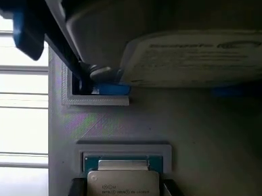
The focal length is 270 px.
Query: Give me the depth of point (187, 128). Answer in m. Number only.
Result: 0.169
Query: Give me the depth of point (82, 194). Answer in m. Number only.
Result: 0.127
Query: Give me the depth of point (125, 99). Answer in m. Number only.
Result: 0.126
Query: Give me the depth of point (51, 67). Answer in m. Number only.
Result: 0.163
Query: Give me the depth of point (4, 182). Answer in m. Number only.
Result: 0.164
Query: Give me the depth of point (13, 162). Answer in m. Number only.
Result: 0.166
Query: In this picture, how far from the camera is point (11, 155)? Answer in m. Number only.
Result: 0.165
